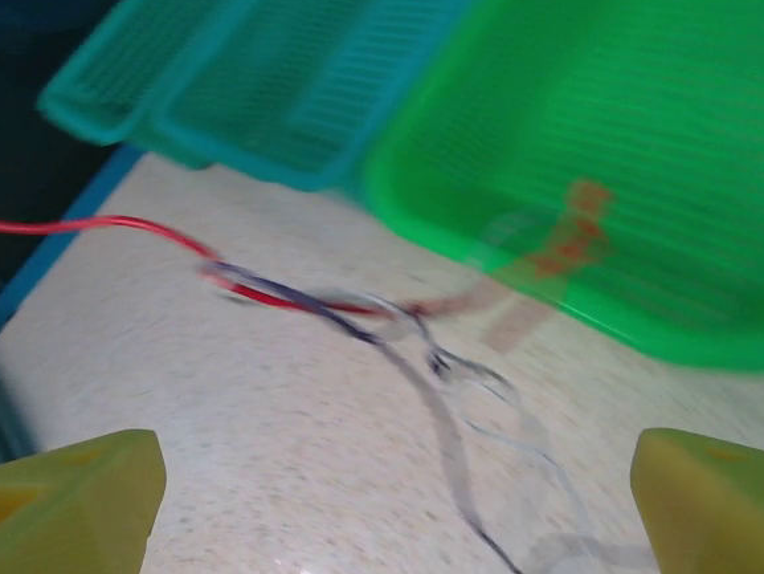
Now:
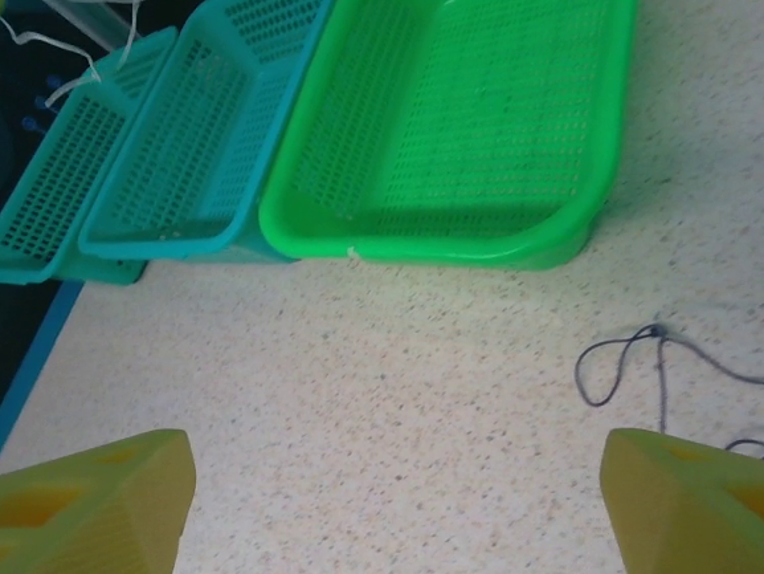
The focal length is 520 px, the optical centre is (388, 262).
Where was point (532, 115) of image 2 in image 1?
[734, 147]
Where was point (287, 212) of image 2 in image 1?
[400, 171]
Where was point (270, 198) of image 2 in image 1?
[385, 148]
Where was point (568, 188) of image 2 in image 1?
[753, 261]
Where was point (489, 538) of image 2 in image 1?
out of view
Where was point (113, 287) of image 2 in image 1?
[177, 164]
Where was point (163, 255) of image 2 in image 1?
[246, 168]
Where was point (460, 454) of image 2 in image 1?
[510, 522]
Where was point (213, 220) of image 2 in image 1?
[304, 132]
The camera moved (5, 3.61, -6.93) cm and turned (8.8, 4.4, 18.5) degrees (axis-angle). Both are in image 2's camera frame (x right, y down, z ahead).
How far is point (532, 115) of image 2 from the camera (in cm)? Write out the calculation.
Match in image 1: (734, 147)
Lens distortion: small
With the camera's turn undone = (734, 147) rotated by (-8.8, -4.4, -18.5) degrees = (632, 141)
Parallax in x = 632 - 532 = 100 px
Pixels from centre = 632 - 388 = 244 px
Depth = (focal length * move right - pixels from centre * move ahead) / parallax = (520 * 5 - 244 * (-6.93)) / 100 = (2600 - (-1690.92)) / 100 = 4290.92 / 100 = 42.9 cm
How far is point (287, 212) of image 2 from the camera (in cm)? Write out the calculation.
Match in image 1: (400, 171)
Lens distortion: small
With the camera's turn undone = (400, 171) rotated by (-8.8, -4.4, -18.5) degrees = (344, 258)
Parallax in x = 344 - 287 = 57 px
Pixels from centre = 344 - 388 = -44 px
Depth = (focal length * move right - pixels from centre * move ahead) / parallax = (520 * 5 - (-44) * (-6.93)) / 57 = (2600 - 304.92) / 57 = 2295.08 / 57 = 40.3 cm
